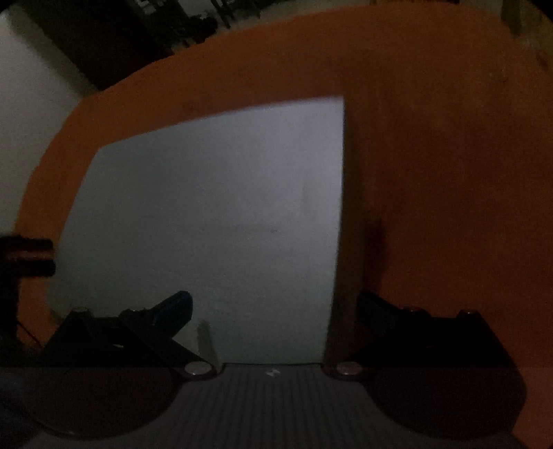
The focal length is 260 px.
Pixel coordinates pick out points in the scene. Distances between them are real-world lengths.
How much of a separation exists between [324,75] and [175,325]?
1.562 feet

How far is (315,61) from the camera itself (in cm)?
44.2

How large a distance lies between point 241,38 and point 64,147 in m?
0.962

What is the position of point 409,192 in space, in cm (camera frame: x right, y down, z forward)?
(16.2, -4.9, 28.4)

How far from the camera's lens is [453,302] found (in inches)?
8.79

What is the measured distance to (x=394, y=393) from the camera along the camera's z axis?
45 mm

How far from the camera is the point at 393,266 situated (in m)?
0.262

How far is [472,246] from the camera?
0.768 feet

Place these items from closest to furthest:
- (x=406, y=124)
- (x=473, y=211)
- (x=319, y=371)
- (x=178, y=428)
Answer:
1. (x=178, y=428)
2. (x=319, y=371)
3. (x=473, y=211)
4. (x=406, y=124)

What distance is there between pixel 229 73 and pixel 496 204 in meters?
0.600

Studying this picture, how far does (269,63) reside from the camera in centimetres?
49.2

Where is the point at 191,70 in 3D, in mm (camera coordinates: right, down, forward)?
(-249, -473, 617)

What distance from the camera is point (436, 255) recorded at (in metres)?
0.248

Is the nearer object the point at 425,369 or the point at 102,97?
the point at 425,369

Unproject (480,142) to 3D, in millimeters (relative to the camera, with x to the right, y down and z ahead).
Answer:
(292, -130, 268)

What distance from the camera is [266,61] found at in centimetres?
50.0

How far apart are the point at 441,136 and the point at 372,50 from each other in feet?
0.863

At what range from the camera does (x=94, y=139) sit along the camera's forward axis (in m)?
0.703

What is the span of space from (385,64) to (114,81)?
163.5cm

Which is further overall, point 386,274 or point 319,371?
point 386,274

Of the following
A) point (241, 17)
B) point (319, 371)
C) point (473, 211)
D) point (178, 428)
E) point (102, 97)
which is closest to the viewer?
point (178, 428)

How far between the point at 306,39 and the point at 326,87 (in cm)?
23.1

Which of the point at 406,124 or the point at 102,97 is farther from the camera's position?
the point at 102,97
